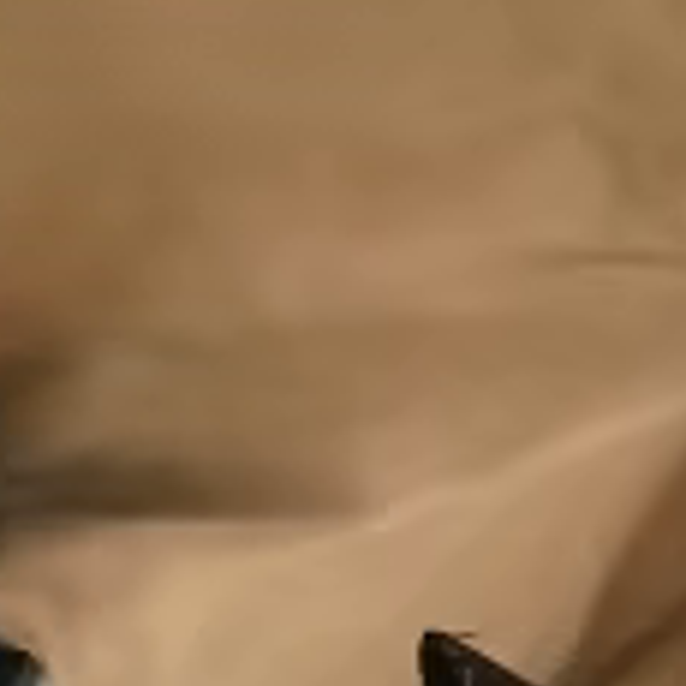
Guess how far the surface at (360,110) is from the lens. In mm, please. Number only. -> 166
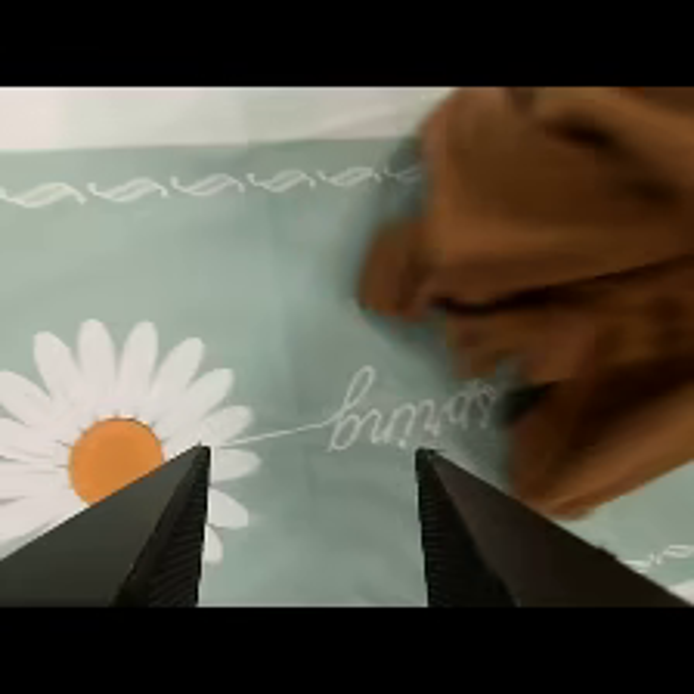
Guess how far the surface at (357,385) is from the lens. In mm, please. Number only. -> 353
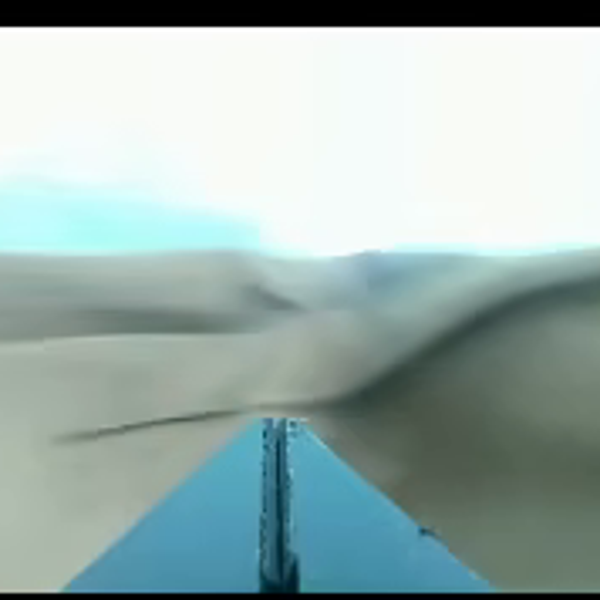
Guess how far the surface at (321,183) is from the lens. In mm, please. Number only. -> 373
